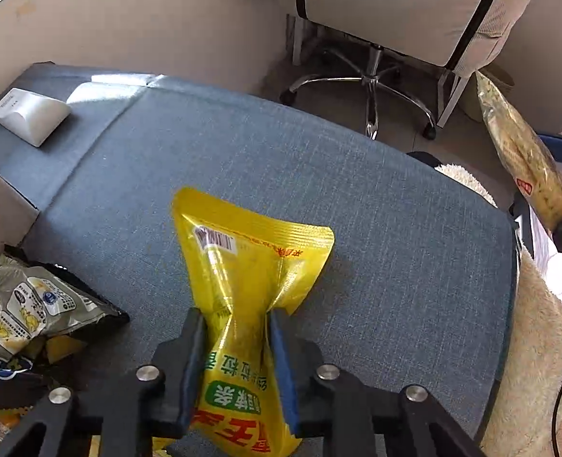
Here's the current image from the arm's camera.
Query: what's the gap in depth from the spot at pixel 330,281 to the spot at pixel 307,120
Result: 4.8 centimeters
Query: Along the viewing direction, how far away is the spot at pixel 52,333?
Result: 9.3 centimeters
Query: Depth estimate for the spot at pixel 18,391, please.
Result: 7.0 centimeters
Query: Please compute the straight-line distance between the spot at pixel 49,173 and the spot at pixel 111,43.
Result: 36.8 centimeters
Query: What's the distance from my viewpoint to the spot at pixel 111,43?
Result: 37.6 centimeters
